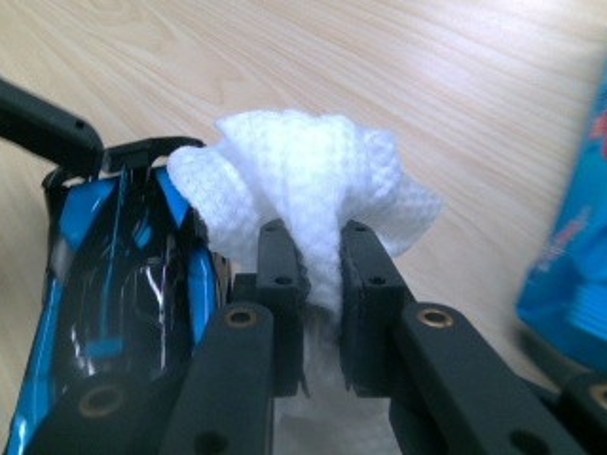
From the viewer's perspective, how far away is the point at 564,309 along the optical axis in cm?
12.1

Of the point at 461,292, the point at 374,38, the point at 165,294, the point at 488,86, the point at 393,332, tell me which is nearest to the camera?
the point at 393,332

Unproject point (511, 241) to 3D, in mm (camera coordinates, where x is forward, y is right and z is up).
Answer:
(164, 80, -5)

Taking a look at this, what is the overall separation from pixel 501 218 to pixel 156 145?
0.14m

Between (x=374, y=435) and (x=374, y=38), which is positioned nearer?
(x=374, y=435)

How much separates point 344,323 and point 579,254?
0.08m

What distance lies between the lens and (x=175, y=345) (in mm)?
113

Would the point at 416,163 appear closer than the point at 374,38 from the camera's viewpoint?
Yes

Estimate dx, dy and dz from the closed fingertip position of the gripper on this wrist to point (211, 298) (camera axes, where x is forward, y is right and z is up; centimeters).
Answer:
(1.5, -3.0, -1.4)

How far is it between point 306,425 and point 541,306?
0.08 meters

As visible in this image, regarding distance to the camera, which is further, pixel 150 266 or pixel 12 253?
pixel 12 253

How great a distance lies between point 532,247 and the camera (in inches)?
6.36

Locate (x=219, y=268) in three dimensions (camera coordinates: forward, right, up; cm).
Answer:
(13.9, -2.9, -1.4)

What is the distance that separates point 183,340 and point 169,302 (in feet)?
0.06

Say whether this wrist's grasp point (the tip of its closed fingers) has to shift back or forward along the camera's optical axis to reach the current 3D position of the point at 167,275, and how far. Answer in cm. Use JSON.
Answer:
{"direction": "forward", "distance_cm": 1.9}

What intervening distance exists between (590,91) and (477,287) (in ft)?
0.42

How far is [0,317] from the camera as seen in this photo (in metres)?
0.16

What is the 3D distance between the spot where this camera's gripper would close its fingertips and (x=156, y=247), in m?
0.06

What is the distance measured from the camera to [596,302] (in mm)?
102

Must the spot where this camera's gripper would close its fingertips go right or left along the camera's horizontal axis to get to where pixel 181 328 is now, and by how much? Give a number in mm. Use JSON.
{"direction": "left", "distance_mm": 38}

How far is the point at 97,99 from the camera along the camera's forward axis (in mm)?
243

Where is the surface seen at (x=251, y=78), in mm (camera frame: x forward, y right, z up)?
(240, -31, 87)

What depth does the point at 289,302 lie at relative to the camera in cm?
7.0

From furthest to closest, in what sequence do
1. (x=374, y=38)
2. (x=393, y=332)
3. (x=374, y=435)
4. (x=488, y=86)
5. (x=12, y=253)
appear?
1. (x=374, y=38)
2. (x=488, y=86)
3. (x=12, y=253)
4. (x=374, y=435)
5. (x=393, y=332)

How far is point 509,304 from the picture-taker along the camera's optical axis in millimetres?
150

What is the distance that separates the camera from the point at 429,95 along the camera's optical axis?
0.22 m

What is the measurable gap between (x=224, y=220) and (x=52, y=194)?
9.7 centimetres
